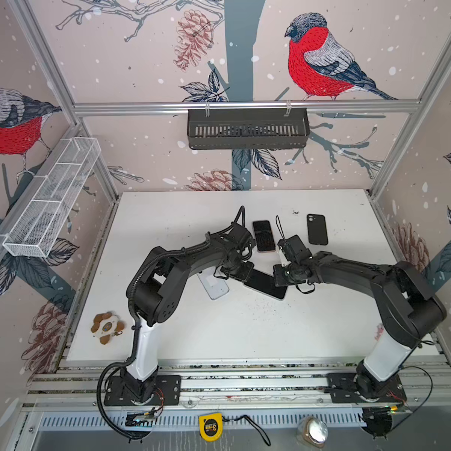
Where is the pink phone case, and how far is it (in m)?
(265, 239), 1.085 m
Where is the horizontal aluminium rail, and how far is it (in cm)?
(250, 106), 97.2 cm
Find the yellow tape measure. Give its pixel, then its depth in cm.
(208, 423), 68.2 cm
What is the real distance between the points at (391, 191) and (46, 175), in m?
1.287
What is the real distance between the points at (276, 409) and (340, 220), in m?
0.724
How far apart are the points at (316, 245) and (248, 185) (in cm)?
40.5
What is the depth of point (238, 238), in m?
0.803
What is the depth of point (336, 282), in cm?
63.2
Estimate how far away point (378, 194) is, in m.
1.249
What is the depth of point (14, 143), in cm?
73.2
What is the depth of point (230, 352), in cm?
81.6
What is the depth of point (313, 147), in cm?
109.9
